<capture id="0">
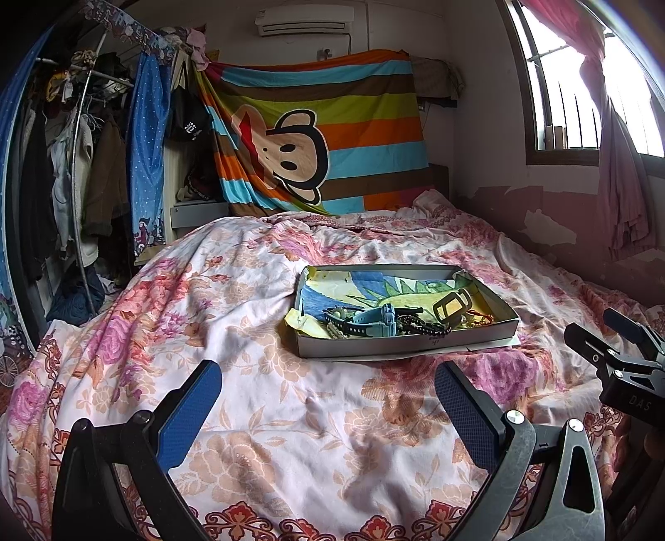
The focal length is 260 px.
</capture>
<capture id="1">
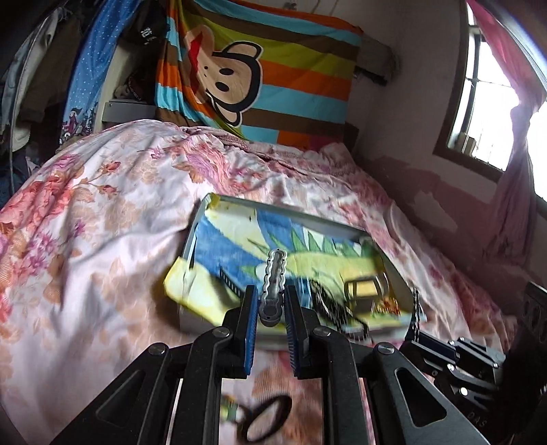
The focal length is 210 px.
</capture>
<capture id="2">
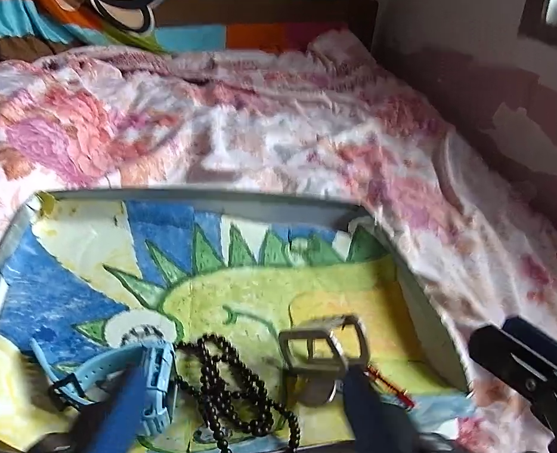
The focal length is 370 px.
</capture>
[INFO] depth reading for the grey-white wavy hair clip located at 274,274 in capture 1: 13.2 cm.
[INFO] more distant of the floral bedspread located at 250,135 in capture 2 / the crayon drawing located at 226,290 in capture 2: The floral bedspread.
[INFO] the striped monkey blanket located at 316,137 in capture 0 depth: 146.6 cm.
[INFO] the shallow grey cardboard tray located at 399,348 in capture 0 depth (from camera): 31.7 cm.
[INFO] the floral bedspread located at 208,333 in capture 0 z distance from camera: 29.5 cm.
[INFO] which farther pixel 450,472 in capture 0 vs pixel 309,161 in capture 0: Pixel 309,161 in capture 0.
